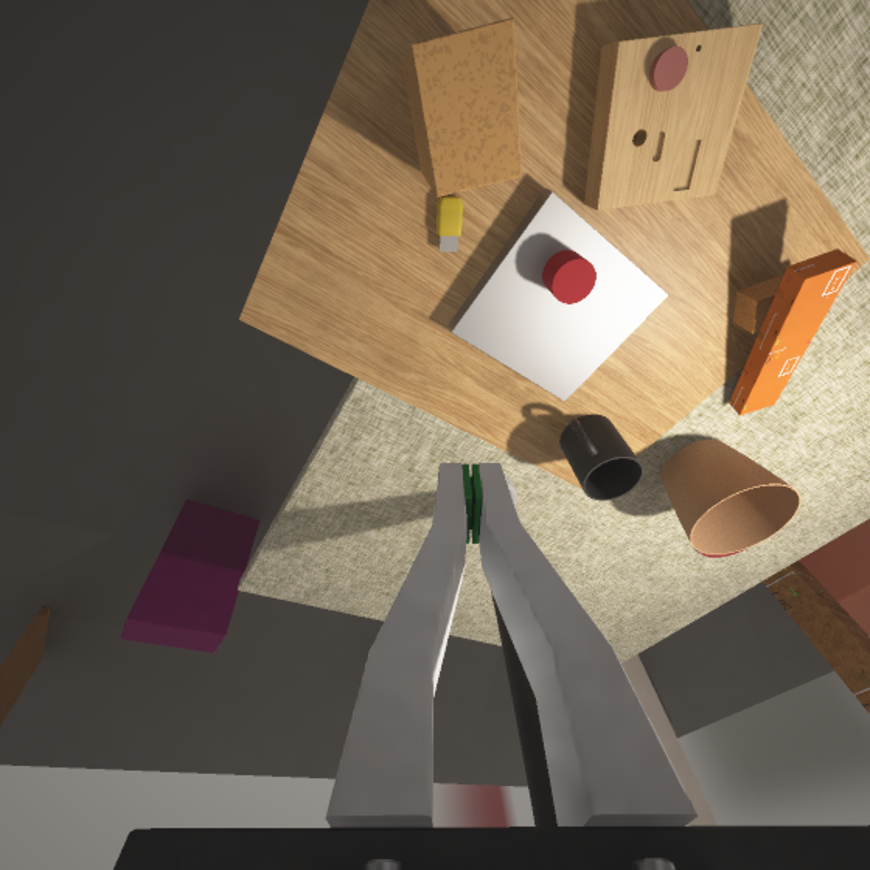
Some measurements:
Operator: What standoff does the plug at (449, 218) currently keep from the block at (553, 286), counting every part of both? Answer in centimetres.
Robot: 4.1
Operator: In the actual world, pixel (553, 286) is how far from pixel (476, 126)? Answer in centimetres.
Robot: 18.6
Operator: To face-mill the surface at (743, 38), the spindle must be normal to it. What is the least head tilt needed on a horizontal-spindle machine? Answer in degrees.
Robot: 90
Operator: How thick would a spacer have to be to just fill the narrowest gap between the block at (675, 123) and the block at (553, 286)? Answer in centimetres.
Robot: 1.2
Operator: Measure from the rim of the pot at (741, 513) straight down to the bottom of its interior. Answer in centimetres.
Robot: 11.3
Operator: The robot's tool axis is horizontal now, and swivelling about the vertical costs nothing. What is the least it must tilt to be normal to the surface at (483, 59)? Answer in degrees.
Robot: 90
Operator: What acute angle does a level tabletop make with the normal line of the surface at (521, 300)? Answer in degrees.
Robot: 90
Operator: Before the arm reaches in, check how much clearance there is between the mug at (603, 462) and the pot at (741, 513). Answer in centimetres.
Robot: 10.5
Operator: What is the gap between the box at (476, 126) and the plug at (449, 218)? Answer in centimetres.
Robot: 2.2
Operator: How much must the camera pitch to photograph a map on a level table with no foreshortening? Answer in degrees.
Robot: 38
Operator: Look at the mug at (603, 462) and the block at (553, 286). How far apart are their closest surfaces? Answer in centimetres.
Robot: 2.8
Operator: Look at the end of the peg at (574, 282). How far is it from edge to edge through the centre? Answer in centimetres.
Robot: 4.4
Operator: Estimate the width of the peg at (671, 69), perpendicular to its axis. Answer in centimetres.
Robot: 2.7
